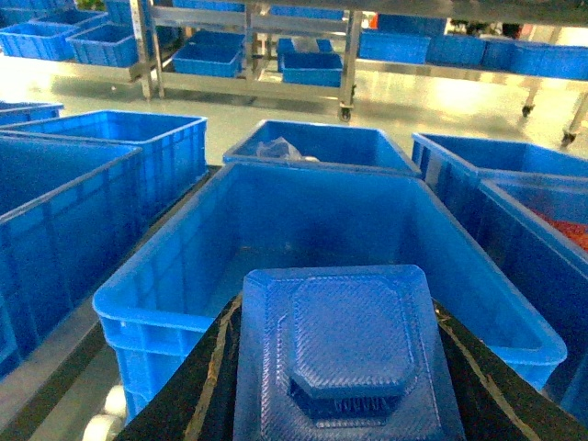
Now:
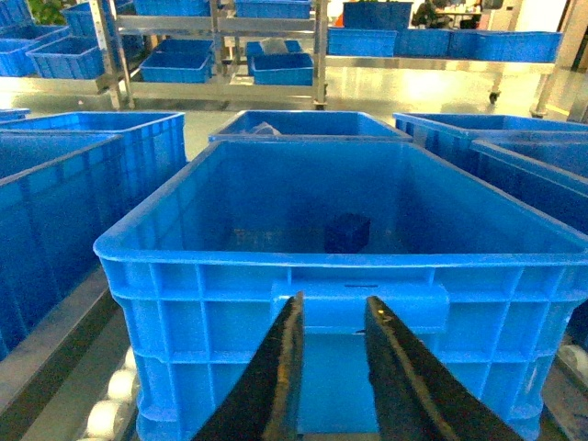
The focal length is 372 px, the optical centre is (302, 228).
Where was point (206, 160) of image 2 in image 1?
[216, 188]
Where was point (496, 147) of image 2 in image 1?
[502, 193]
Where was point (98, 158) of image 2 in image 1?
[117, 173]
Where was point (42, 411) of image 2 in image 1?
[46, 417]
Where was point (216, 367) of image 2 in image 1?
hidden
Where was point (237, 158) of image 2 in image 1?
[248, 180]
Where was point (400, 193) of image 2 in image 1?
[403, 226]
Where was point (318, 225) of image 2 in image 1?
[321, 249]
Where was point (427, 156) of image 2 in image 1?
[430, 199]
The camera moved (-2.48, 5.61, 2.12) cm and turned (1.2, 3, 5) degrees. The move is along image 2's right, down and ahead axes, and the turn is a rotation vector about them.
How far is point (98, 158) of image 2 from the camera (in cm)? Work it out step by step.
In image 1: (117, 173)
Lens distortion: small
Corrected for the turn = (117, 173) rotated by (-1.2, -3, -5) degrees = (89, 197)
Parallax in y = 197 - 158 = 39 px
Pixels from centre = 197 - 228 = -31 px
Depth = (focal length * move down - pixels from centre * move ahead) / parallax = (372 * 5.61 - (-31) * 2.12) / 39 = (2086.92 - (-65.72)) / 39 = 2152.64 / 39 = 55.2 cm
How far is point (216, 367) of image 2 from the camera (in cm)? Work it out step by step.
In image 1: hidden, so can't triangulate
Estimated depth: about 24.9 cm
